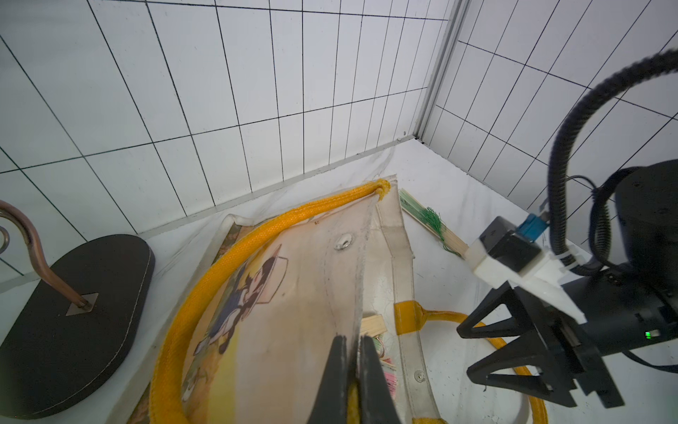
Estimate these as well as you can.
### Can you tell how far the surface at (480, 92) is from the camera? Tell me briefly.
The camera is 668 mm from the surface at (480, 92).

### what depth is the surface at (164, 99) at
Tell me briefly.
334 mm, roughly.

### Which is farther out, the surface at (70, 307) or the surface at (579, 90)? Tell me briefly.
The surface at (579, 90), I'd say.

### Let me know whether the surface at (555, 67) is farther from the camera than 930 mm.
No

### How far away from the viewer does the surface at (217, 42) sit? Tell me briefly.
Looks like 338 mm.

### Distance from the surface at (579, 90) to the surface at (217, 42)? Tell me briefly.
Just about 721 mm.

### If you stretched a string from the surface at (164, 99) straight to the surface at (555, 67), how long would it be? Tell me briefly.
It's about 774 mm.

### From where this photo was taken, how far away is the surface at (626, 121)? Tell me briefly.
It's roughly 491 mm from the lens.

